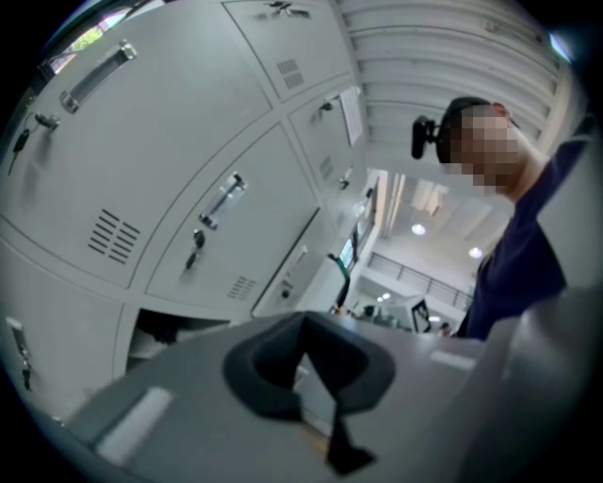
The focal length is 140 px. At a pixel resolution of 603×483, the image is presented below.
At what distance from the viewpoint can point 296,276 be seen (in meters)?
0.51

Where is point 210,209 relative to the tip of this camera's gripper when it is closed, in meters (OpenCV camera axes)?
(-0.165, -0.107, 0.105)

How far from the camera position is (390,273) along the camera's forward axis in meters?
4.98

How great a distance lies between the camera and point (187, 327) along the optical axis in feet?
1.32

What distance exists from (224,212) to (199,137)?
0.13 meters

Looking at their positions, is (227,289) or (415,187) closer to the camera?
(227,289)

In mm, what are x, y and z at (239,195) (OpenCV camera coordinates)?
(-119, -86, 248)

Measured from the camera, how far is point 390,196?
395.7 cm

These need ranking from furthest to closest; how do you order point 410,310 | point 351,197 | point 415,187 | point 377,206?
1. point 377,206
2. point 415,187
3. point 351,197
4. point 410,310

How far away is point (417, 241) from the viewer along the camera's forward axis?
15.163ft

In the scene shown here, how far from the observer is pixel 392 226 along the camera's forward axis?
502.3 centimetres

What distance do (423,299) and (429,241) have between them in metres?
6.27

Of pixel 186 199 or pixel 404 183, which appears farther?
pixel 404 183

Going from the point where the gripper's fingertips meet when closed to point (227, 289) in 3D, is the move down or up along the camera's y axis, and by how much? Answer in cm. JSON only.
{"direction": "down", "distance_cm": 5.8}

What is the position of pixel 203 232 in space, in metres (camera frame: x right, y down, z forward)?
(-0.173, -0.015, 0.216)

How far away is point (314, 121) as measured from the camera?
309 mm

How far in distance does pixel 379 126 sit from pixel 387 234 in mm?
4920

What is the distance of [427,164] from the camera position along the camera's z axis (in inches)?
40.26

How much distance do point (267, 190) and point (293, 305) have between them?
1.604ft

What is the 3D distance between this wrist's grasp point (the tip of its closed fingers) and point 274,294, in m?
0.35

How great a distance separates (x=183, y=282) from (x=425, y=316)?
1.335 ft

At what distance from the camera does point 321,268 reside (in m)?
0.67

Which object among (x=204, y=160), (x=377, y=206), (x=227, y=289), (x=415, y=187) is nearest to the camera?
(x=204, y=160)

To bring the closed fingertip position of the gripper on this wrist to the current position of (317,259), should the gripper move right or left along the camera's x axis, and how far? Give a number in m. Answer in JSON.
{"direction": "right", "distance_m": 0.053}

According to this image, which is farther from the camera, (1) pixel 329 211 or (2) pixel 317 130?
(1) pixel 329 211

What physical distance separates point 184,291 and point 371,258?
6094 mm

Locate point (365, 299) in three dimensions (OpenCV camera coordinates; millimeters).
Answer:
(2569, 2408, 5364)
